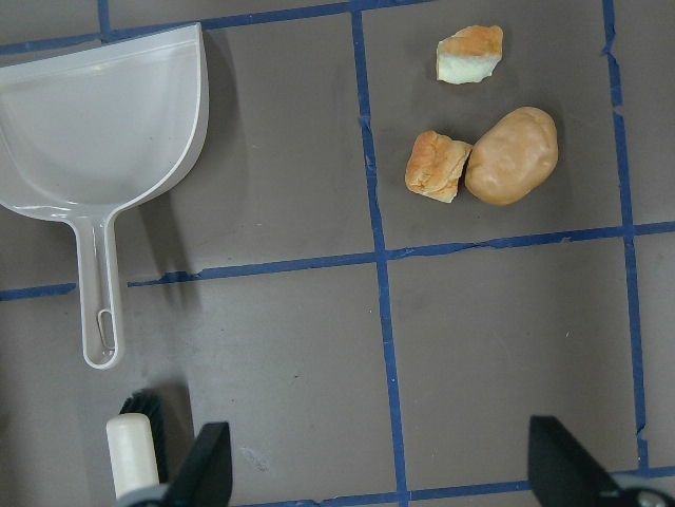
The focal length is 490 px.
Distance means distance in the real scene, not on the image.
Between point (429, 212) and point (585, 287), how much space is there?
0.543 feet

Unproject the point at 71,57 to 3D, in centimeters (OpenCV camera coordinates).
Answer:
(-25.7, -18.7, 46.7)

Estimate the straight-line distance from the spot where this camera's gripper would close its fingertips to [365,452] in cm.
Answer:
35.1

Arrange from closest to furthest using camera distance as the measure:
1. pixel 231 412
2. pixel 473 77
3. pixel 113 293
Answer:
1. pixel 113 293
2. pixel 473 77
3. pixel 231 412

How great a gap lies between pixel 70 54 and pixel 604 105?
0.510 meters

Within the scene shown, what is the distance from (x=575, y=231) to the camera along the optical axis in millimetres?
467

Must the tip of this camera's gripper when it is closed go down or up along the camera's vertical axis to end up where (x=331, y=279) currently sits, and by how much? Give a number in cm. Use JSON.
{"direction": "up", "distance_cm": 3.3}

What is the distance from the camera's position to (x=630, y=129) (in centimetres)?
46.0

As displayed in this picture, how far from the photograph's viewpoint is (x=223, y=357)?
1.581ft

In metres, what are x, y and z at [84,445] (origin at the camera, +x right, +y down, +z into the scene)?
(-0.255, 0.192, 0.489)

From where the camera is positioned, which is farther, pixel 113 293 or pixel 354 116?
pixel 354 116

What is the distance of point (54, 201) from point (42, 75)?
0.403 ft

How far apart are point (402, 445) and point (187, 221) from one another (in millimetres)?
303

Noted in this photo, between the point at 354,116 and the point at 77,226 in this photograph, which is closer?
the point at 77,226

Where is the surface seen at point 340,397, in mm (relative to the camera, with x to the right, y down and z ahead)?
(0, 141, 480)

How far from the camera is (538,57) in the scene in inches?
18.08

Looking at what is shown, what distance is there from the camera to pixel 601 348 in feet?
1.546

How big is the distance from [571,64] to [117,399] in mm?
544

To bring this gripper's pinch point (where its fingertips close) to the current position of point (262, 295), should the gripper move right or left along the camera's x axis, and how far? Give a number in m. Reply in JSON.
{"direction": "left", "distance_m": 0.087}

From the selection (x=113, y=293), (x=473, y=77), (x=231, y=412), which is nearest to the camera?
(x=113, y=293)

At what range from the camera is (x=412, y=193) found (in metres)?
0.469

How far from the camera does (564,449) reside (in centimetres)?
12.4

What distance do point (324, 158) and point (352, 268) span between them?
109mm

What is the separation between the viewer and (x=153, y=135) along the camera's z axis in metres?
0.471

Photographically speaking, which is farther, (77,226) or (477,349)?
(477,349)

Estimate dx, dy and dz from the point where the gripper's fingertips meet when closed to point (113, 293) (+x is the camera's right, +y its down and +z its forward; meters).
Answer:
(-0.196, -0.025, 0.240)

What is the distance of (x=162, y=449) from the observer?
0.485 m
